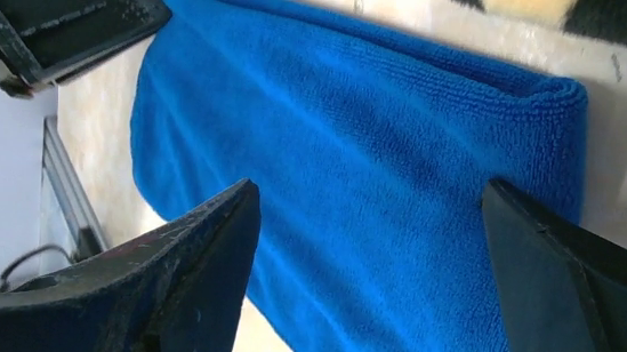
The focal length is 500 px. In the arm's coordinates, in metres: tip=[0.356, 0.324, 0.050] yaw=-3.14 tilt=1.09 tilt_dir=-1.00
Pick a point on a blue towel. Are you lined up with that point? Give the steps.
Blue towel: pixel (300, 101)
Spot straight below the gripper: (430, 181)
Offset right in the picture ≈ -0.070 m
Offset up in the picture ≈ 0.027 m
Picture right, in the arm's axes = (cos(yaw), sin(yaw)) = (cos(-3.14), sin(-3.14)) = (-1.000, -0.002)
Picture up, in the arm's axes = (-sin(yaw), cos(yaw)) = (0.002, -1.000)
Move = offset right · picture right + offset up · picture up = -0.070 · (-1.000, -0.002) + 0.027 · (0.002, -1.000) = (0.070, -0.027) m
Target = tip + move = (0.356, 0.324) + (0.070, -0.027) = (0.426, 0.297) m
Length of the move = √(0.070² + (-0.027)²) = 0.075 m
Lined up (within 0.02 m)? 0.075 ≥ 0.02, so no
